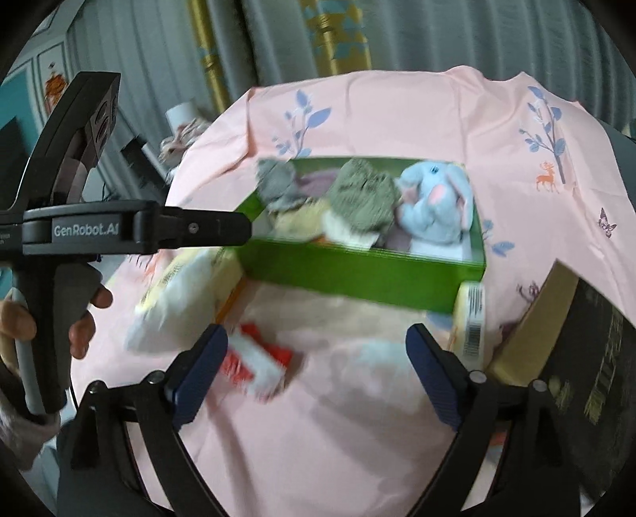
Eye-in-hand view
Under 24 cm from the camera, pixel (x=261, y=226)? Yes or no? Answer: no
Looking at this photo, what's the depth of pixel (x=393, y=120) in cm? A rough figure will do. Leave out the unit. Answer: 43
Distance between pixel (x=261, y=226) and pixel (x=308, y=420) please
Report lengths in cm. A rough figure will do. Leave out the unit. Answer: 25
